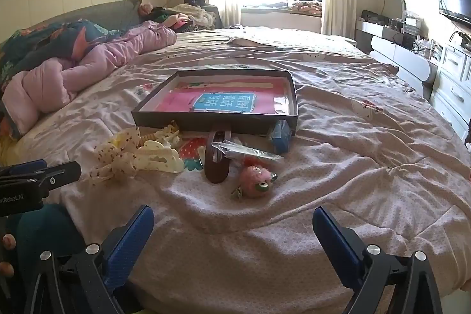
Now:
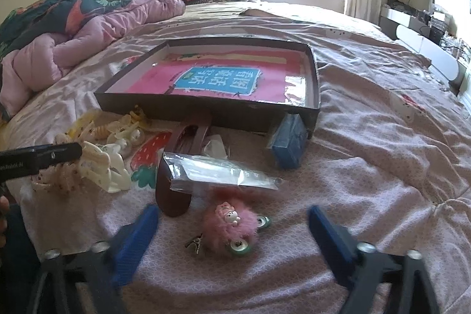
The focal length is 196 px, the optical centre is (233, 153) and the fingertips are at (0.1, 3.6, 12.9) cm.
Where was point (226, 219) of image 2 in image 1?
[255, 171]
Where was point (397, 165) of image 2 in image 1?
[353, 144]
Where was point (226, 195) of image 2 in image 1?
[252, 162]
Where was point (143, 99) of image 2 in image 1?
[175, 116]
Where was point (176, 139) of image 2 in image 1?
[212, 138]
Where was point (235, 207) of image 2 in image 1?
[258, 166]
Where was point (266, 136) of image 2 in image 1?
[266, 136]
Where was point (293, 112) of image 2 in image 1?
[282, 119]
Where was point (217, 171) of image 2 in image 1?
[245, 150]
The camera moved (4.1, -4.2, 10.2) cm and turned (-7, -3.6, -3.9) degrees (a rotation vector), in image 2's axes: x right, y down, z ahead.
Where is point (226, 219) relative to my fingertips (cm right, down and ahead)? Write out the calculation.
Same point in image 1: (255, 171)
Lens distortion: small
Without the rotation = (255, 171) rotated by (7, 3.6, 3.9) degrees = (267, 149)
Disparity in y = 149 − 219 = -70 px
Pixels from centre = 149 − 153 = -4 px
Depth = (focal length × move down − pixels from centre × move ahead) / disparity = (196 × (-4.2) − (-4) × 10.2) / (-70) = (-823.2 − (-40.8)) / (-70) = -782.4 / (-70) = 11.2 cm
Right of the camera = (x − centre x) × depth / focal length = (226 − 233) × 11.2 / 196 = -0.4 cm
Down from the camera = (y − centre y) × depth / focal length = (219 − 153) × 11.2 / 196 = 3.8 cm
Offset = (right, down, depth) − fingertips = (-0.4, 3.8, 11.2) − (0.1, 3.6, 12.9) = (-0.5, 0.2, -1.7) cm
Between the fingers? yes
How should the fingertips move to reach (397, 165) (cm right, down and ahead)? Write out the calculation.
Same point in image 1: (353, 144)
Lens distortion: too large to triangulate
Estimated depth ≈ 14.1 cm
Right of the camera ≈ 16.1 cm
Down from the camera ≈ 1.1 cm
Offset = (right, down, depth) − fingertips = (16.1, 1.1, 14.1) − (0.1, 3.6, 12.9) = (16.0, -2.5, 1.2) cm
Between the fingers? no
